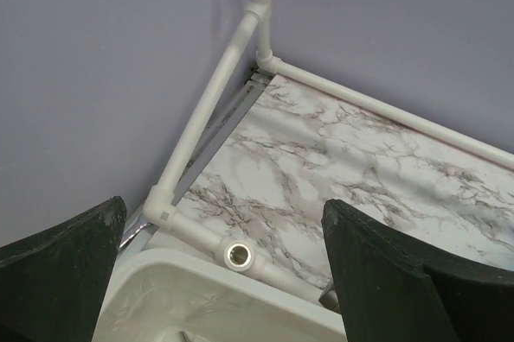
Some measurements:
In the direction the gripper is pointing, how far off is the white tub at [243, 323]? 0.4 inches
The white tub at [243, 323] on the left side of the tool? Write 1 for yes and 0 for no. 0
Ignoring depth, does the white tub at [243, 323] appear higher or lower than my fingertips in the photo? lower
